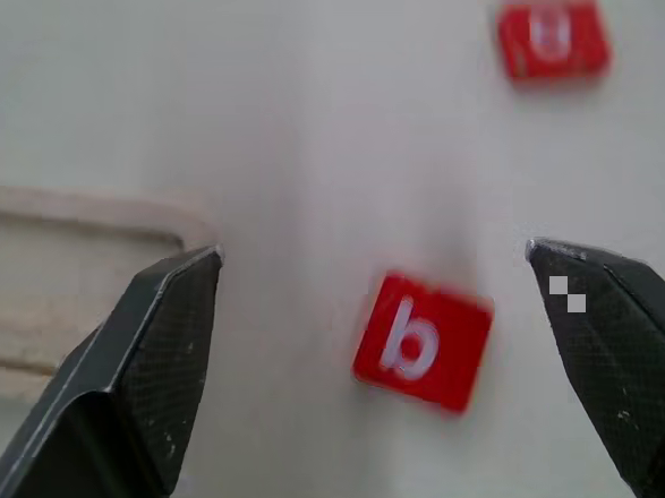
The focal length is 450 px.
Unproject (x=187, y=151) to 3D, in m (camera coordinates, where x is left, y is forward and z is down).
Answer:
(0.044, 0.134, -0.030)

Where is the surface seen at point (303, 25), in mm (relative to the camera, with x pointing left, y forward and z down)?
(10, 144, -74)

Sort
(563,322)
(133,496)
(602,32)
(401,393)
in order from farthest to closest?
1. (602,32)
2. (401,393)
3. (563,322)
4. (133,496)

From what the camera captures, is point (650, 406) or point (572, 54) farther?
point (572, 54)

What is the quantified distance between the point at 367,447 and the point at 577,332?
5.8 centimetres

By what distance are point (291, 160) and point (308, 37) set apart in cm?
4.3

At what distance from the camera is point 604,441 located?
0.077 m

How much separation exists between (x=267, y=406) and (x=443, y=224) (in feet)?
0.223

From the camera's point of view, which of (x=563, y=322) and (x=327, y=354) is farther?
(x=327, y=354)

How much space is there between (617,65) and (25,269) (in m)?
0.184

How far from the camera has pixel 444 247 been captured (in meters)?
0.123

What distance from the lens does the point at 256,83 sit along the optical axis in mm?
140

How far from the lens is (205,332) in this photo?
0.088 meters

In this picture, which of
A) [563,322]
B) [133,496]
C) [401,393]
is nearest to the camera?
[133,496]

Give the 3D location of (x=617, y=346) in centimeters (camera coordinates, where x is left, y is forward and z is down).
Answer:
(-4.6, 7.2, 1.6)

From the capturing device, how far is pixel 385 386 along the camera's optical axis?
11.5 centimetres

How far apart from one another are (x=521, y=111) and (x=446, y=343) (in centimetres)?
7.3

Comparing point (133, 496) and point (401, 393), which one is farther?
point (401, 393)

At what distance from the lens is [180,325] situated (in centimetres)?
7.6

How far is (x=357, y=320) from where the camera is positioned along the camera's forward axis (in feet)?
0.394

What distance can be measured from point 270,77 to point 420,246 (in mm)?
72

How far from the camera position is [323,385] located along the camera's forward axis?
0.117m

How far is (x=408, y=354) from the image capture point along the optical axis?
0.116 m
